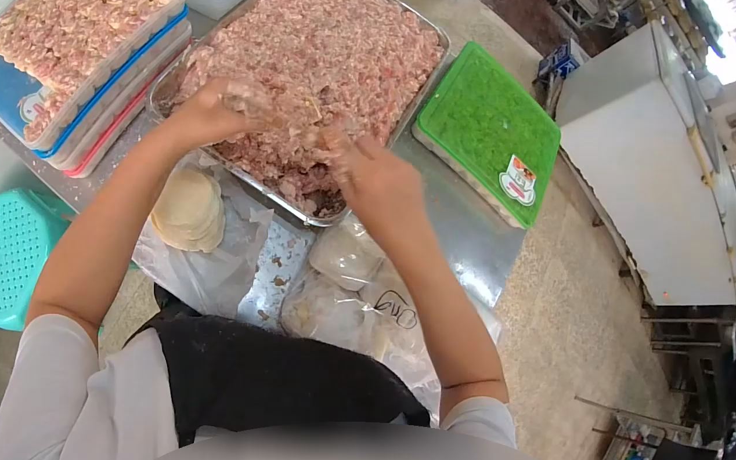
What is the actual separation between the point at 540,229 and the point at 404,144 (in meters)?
1.455

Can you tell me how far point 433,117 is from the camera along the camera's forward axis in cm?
60.3

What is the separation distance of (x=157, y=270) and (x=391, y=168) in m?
0.351

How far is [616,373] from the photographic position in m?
1.966

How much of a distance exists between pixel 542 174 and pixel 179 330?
702 millimetres

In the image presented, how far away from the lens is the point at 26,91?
289 millimetres

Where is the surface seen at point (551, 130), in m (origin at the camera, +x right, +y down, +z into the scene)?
(0.422, -0.225, 0.709)

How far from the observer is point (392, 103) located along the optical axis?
0.528 m

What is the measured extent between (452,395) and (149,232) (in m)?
0.458

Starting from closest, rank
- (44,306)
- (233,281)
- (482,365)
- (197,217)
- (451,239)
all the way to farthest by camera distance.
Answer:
(44,306) < (482,365) < (197,217) < (233,281) < (451,239)

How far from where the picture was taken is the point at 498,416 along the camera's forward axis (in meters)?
0.305

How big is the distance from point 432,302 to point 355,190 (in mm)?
131

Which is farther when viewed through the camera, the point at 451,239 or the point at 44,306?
the point at 451,239

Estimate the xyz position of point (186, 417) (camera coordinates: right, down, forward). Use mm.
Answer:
(-105, 113, 172)

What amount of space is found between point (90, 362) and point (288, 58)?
47.1 centimetres

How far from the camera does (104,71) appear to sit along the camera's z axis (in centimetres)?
31.7

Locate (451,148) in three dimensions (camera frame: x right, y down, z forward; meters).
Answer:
(0.150, -0.143, 0.605)

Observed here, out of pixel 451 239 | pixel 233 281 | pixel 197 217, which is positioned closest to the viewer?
pixel 197 217

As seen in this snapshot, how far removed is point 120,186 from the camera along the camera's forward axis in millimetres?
251

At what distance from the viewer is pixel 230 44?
45.7 centimetres

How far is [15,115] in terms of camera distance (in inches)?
10.96

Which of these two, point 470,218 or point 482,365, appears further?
point 470,218

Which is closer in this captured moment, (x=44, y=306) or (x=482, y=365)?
(x=44, y=306)
